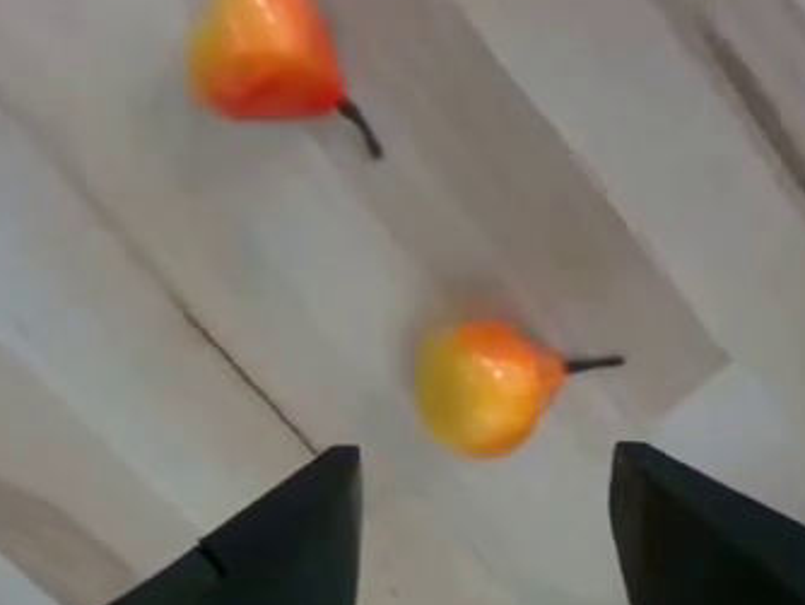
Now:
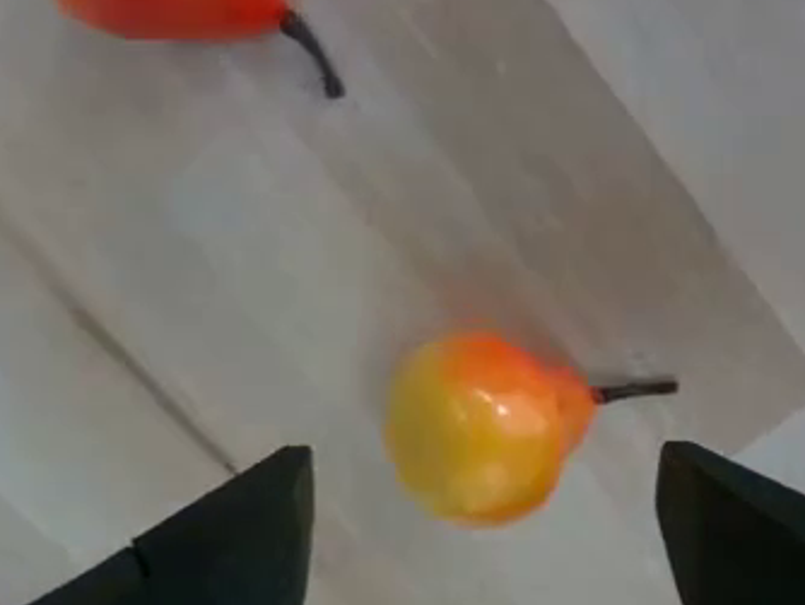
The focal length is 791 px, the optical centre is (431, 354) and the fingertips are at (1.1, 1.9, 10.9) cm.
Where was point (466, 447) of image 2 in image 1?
[472, 400]
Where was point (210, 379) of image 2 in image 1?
[284, 362]
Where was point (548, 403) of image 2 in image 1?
[531, 371]
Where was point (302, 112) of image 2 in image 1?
[353, 170]
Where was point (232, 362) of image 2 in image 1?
[300, 349]
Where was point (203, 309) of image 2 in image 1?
[279, 311]
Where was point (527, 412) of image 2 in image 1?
[516, 376]
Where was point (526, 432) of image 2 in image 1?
[515, 391]
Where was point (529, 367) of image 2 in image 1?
[517, 346]
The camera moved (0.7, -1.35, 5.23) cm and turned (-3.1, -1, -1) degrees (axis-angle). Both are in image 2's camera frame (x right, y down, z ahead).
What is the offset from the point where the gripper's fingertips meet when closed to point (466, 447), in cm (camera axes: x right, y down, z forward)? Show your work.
Match in image 1: (472, 400)
Lens distortion: small
Without the rotation = (472, 400) rotated by (3.1, 1, 1) degrees = (485, 358)
Parallax in y = 358 - 447 = -89 px
Pixels from centre = 358 - 354 = 4 px
Depth = (focal length × move down - pixels from centre × move ahead) / parallax = (791 × (-1.35) - 4 × 5.23) / (-89) = (-1067.85 - 20.92) / (-89) = -1088.77 / (-89) = 12.2 cm
Right of the camera = (x - centre x) × depth / focal length = (466 - 431) × 12.2 / 791 = 0.5 cm
Down from the camera = (y - centre y) × depth / focal length = (447 - 354) × 12.2 / 791 = 1.4 cm
Offset = (right, down, depth) - fingertips = (0.5, 1.4, 12.2) - (1.1, 1.9, 10.9) = (-0.6, -0.5, 1.3) cm
Is that point where the fingertips would close? maybe
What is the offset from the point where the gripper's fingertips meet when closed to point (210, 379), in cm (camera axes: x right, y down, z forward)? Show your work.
Match in image 1: (284, 362)
Lens distortion: small
Without the rotation = (284, 362) rotated by (3.1, 1, 1) degrees = (298, 317)
Parallax in x = 298 - 210 = 88 px
Pixels from centre = 298 - 431 = -133 px
Depth = (focal length × move right - pixels from centre × move ahead) / parallax = (791 × 0.7 - (-133) × 5.23) / 88 = (553.7 - (-695.59)) / 88 = 1249.29 / 88 = 14.2 cm
Right of the camera = (x - centre x) × depth / focal length = (210 - 431) × 14.2 / 791 = -4.0 cm
Down from the camera = (y - centre y) × depth / focal length = (379 - 354) × 14.2 / 791 = 0.4 cm
Offset = (right, down, depth) - fingertips = (-4.0, 0.4, 14.2) - (1.1, 1.9, 10.9) = (-5.1, -1.5, 3.3) cm
Is that point where the fingertips would close? no
